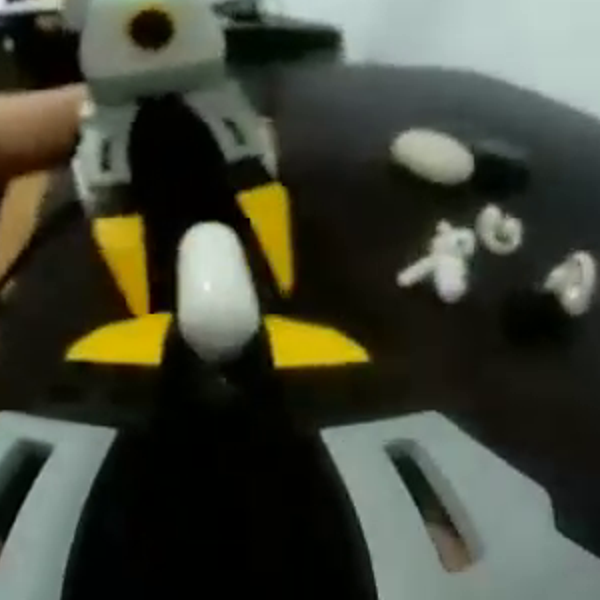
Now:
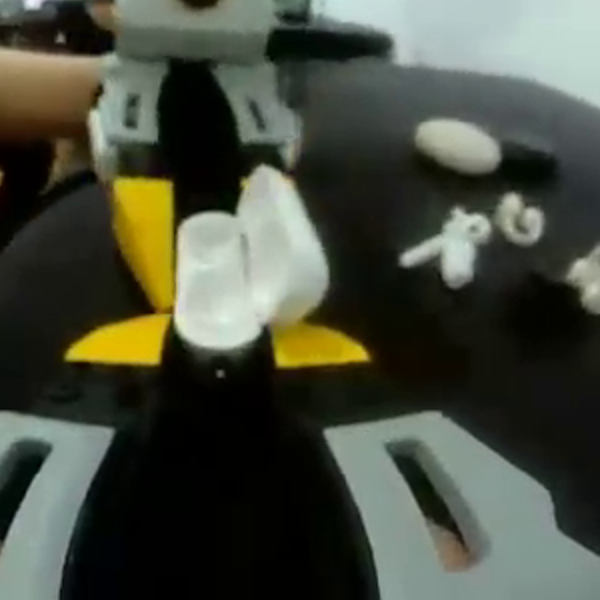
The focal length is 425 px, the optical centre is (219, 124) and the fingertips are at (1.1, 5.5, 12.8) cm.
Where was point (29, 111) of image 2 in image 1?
[11, 152]
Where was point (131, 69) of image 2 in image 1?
[102, 115]
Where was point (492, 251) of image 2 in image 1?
[476, 263]
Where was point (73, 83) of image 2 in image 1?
[50, 123]
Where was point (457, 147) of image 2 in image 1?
[432, 158]
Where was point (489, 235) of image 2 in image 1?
[473, 248]
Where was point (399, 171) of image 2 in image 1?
[374, 181]
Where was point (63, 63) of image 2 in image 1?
[37, 103]
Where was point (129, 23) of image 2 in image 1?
[92, 72]
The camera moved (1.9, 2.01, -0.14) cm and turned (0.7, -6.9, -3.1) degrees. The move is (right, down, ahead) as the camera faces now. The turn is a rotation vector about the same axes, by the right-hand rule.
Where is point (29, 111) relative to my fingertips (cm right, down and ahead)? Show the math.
In image 1: (11, 152)
Lens distortion: too large to triangulate
Depth ≈ 30.2 cm
Right of the camera ≈ -14.6 cm
Down from the camera ≈ -1.0 cm
From the fingertips = (right, down, depth) − fingertips = (-14.6, -1.0, 30.2) − (1.1, 5.5, 12.8) = (-15.7, -6.5, 17.4) cm
Would the fingertips close on that exact spot? no
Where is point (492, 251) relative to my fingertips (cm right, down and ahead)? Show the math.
In image 1: (476, 263)
Lens distortion: significant, but it mostly cancels in the depth
Without the rotation = (476, 263) rotated by (-0.7, 6.9, 3.1) degrees = (544, 297)
Disparity in x = 544 − 492 = 52 px
Pixels from centre = 544 − 219 = 325 px
Depth = (focal length × move right − pixels from centre × move ahead) ÷ disparity = (425 × 1.9 − 325 × (-0.14)) ÷ 52 = (807.5 − (-45.5)) ÷ 52 = 853 ÷ 52 = 16.4 cm
Right of the camera ≈ 12.9 cm
Down from the camera ≈ 6.0 cm
From the fingertips = (right, down, depth) − fingertips = (12.9, 6.0, 16.4) − (1.1, 5.5, 12.8) = (11.8, 0.5, 3.6) cm
Would the fingertips close on that exact spot? no
